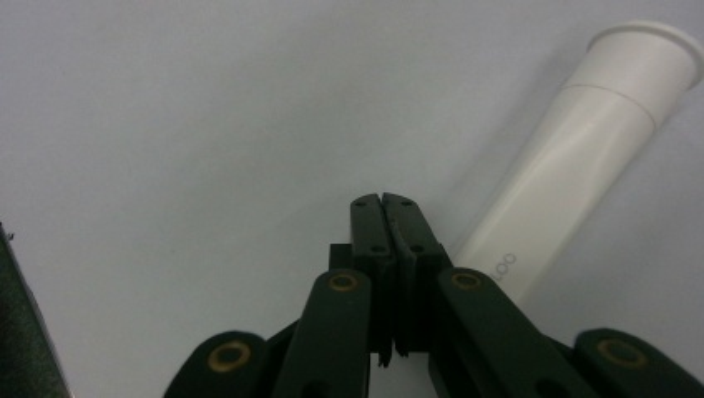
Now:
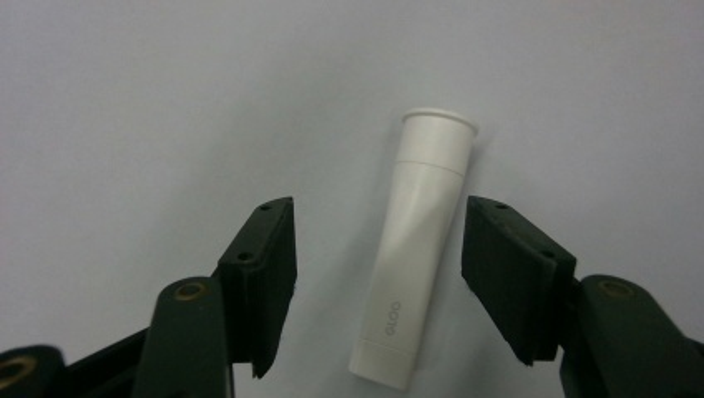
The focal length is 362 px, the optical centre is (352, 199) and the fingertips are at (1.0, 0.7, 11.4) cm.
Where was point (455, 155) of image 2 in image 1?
[661, 93]
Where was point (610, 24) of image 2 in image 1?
out of view
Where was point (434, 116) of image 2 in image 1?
[656, 36]
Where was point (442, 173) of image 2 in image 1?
[635, 111]
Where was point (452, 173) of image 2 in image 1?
[647, 117]
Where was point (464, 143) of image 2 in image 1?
[678, 83]
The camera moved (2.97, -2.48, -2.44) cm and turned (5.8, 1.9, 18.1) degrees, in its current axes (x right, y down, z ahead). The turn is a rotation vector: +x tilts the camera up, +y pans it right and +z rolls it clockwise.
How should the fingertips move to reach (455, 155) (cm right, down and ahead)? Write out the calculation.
Same point in image 1: (661, 93)
Lens distortion: small
Corrected for the turn = (661, 93) rotated by (-5.8, -1.9, -18.1) degrees = (591, 51)
Parallax in x = 591 - 455 = 136 px
Pixels from centre = 591 - 352 = 239 px
Depth = (focal length · move right - pixels from centre · move ahead) / parallax = (362 · 2.97 - 239 · (-2.44)) / 136 = (1075.14 - (-583.16)) / 136 = 1658.3 / 136 = 12.2 cm
Right of the camera = (x - centre x) · depth / focal length = (455 - 352) · 12.2 / 362 = 3.5 cm
Down from the camera = (y - centre y) · depth / focal length = (155 - 199) · 12.2 / 362 = -1.5 cm
From the fingertips = (right, down, depth) - fingertips = (3.5, -1.5, 12.2) - (1.0, 0.7, 11.4) = (2.5, -2.2, 0.8) cm
Between the fingers? no
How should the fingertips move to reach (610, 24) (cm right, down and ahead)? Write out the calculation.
Same point in image 1: out of view, so can't triangulate
Depth ≈ 13.7 cm
Right of the camera ≈ 9.9 cm
Down from the camera ≈ -6.7 cm
From the fingertips = (right, down, depth) - fingertips = (9.9, -6.7, 13.7) - (1.0, 0.7, 11.4) = (8.9, -7.4, 2.3) cm
Between the fingers? no
